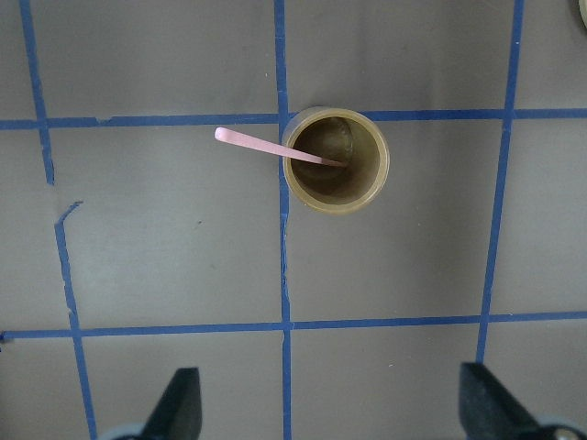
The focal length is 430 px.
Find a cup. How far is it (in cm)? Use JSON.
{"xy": [339, 135], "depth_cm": 42.8}
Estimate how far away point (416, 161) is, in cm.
45.3
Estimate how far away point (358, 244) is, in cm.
47.6
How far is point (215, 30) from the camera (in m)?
0.412
